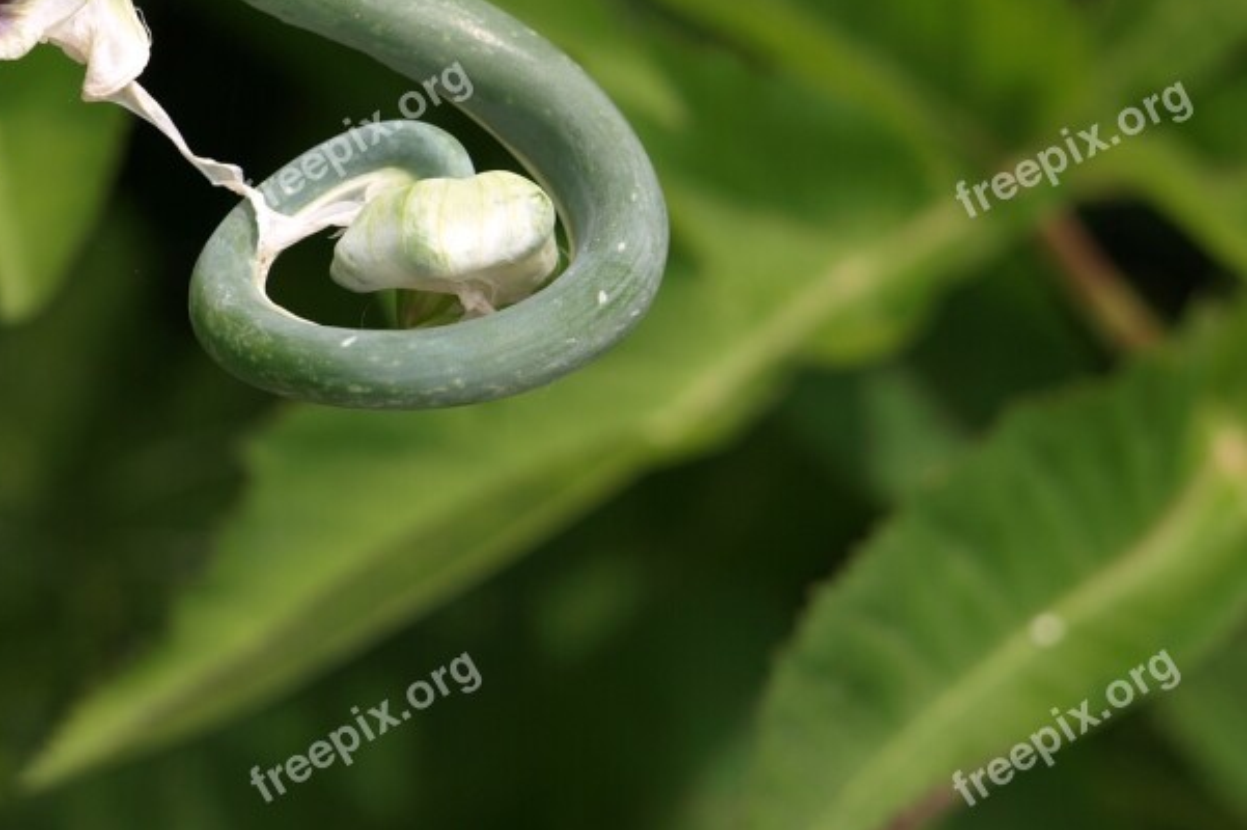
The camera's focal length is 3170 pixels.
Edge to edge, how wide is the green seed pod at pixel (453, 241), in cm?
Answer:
My estimate is 1.2 cm.
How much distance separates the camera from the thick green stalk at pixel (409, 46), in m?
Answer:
About 0.264 m from the camera.
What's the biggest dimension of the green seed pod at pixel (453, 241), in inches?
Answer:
0.8 in end to end.
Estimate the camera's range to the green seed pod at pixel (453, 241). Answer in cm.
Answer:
It's about 28.1 cm away.
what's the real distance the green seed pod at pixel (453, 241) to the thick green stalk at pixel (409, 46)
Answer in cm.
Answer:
The distance is about 2.4 cm.
